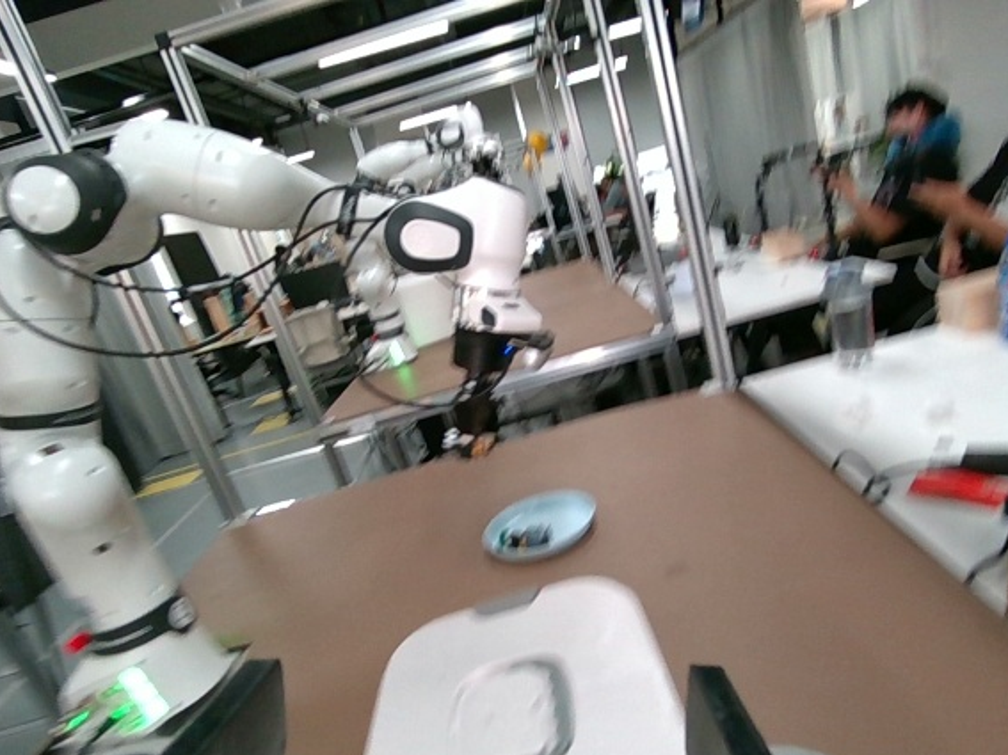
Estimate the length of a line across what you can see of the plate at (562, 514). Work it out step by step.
Physical size ≈ 18.9 cm
Edge pixels: (483, 545), (594, 508)
Apparent size = √((594 - 483)² + (545 - 508)²) = 117 px
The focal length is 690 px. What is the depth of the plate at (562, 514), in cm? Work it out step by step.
Depth = focal length · physical size / apparent size = 690 · 18.9 / 117 = 111.5 cm
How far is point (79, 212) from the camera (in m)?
0.71
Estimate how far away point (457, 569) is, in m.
1.09
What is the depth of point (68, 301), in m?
0.79
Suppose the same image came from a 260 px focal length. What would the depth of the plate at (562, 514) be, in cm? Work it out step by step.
Depth = focal length · physical size / apparent size = 260 · 18.9 / 117 = 42.0 cm
